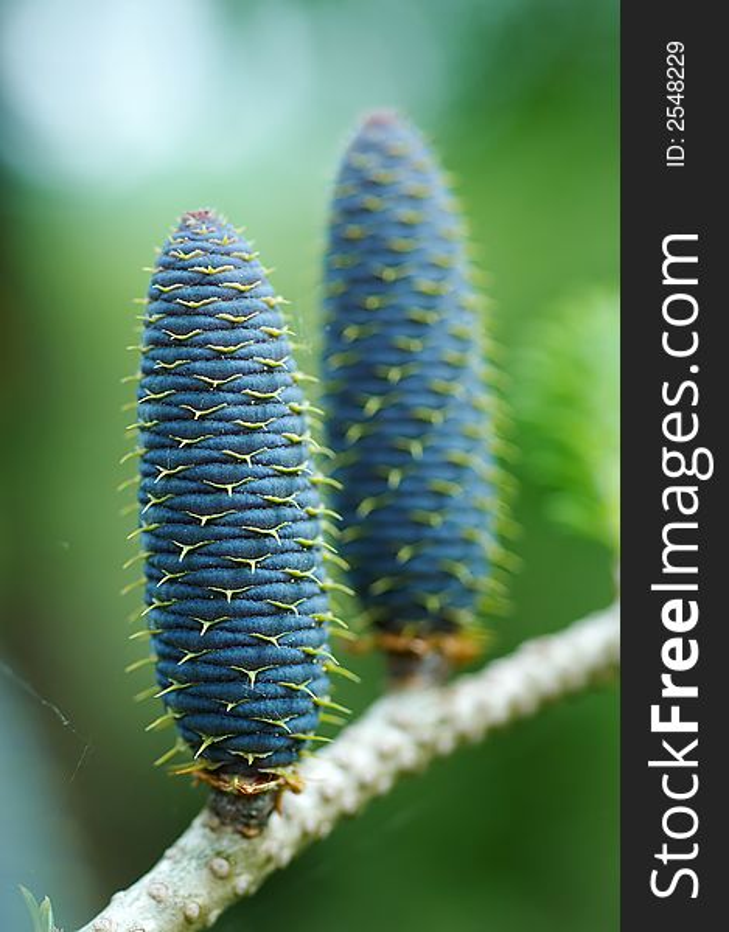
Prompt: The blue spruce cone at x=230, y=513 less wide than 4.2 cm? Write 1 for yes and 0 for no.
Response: 1

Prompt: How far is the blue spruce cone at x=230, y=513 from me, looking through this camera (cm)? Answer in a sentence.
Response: In camera coordinates, the blue spruce cone at x=230, y=513 has a depth of 18 cm.

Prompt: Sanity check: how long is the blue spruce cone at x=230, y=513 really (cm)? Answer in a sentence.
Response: The physical length of the blue spruce cone at x=230, y=513 comes to roughly 6 cm.

